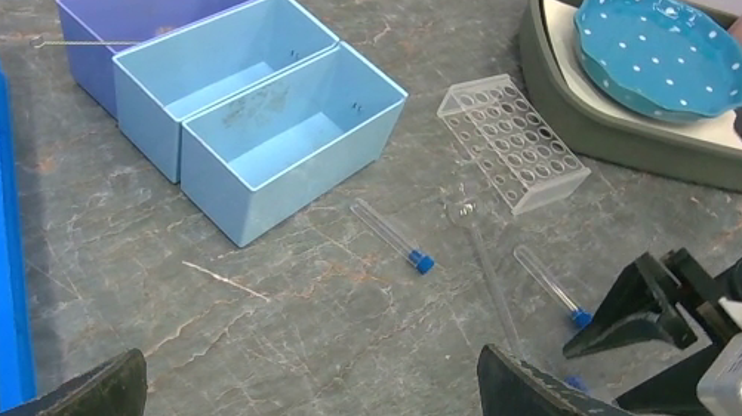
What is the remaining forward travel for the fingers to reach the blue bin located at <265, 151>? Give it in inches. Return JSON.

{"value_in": 12.7}

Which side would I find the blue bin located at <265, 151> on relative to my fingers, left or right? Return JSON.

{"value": "left"}

